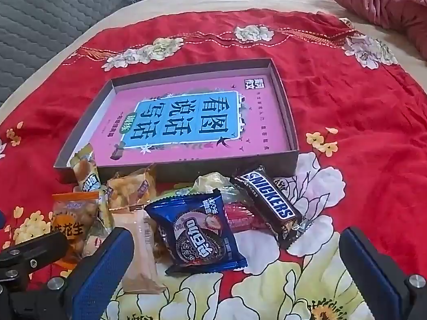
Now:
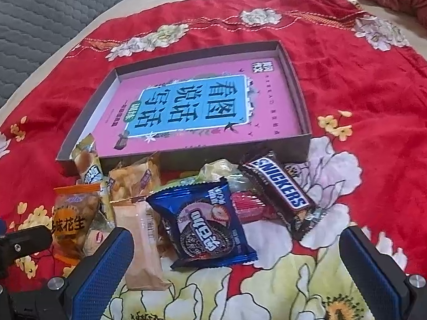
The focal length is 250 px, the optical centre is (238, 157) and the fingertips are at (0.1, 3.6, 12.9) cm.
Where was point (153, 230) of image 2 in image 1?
[149, 237]
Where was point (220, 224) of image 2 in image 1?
[213, 232]
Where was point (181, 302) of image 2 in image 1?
[176, 305]
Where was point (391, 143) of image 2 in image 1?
[375, 159]
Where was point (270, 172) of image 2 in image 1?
[259, 185]
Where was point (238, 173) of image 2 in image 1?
[229, 186]
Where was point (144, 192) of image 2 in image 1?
[142, 201]
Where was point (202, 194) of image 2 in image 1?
[197, 204]
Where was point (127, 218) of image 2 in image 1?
[125, 225]
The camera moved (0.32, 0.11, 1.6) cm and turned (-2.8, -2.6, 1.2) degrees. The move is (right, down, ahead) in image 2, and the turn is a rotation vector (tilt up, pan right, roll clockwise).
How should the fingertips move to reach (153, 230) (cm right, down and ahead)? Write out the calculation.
Match in image 1: (149, 237)
Lens distortion: large, but it has little effect on this depth
Without the rotation = (149, 237) rotated by (2.8, 2.6, -1.2) degrees = (164, 224)
Shift in x = 164 - 153 = 11 px
Pixels from centre = 164 - 238 = -74 px
Depth = (focal length × move right - pixels from centre × move ahead) / shift = (250 × 0.32 - (-74) × 1.6) / 11 = (80 - (-118.4)) / 11 = 198.4 / 11 = 18.0 cm
Right of the camera ≈ -6.6 cm
Down from the camera ≈ 5.7 cm
Offset = (right, down, depth) - fingertips = (-6.6, 5.7, 18.0) - (0.1, 3.6, 12.9) = (-6.7, 2.1, 5.1) cm
Would the fingertips close on that exact spot? no
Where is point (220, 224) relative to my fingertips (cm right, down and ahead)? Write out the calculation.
Match in image 1: (213, 232)
Lens distortion: small
Without the rotation = (213, 232) rotated by (2.8, 2.6, -1.2) degrees = (226, 219)
Shift in x = 226 - 220 = 6 px, too small to triangulate
Depth ≈ 18.5 cm
Right of the camera = (x - centre x) × depth / focal length = (220 - 238) × 18.5 / 250 = -1.3 cm
Down from the camera = (y - centre y) × depth / focal length = (224 - 157) × 18.5 / 250 = 5.0 cm
Offset = (right, down, depth) - fingertips = (-1.3, 5.0, 18.5) - (0.1, 3.6, 12.9) = (-1.4, 1.4, 5.6) cm
Would the fingertips close on that exact spot? no
